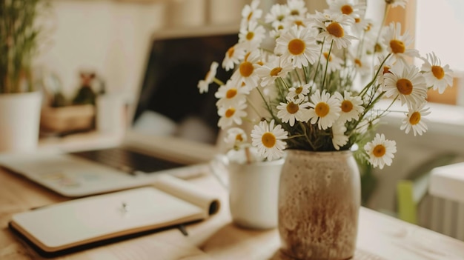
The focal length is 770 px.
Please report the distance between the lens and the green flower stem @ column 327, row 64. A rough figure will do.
0.9 meters.
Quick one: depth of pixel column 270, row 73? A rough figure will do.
0.9 meters.
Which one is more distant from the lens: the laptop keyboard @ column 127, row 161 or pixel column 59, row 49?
Pixel column 59, row 49.
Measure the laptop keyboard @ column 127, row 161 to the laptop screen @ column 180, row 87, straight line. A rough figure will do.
0.2 meters.
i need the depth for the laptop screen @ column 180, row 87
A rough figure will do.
1.6 meters.
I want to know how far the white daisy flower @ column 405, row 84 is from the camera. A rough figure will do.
0.9 meters.
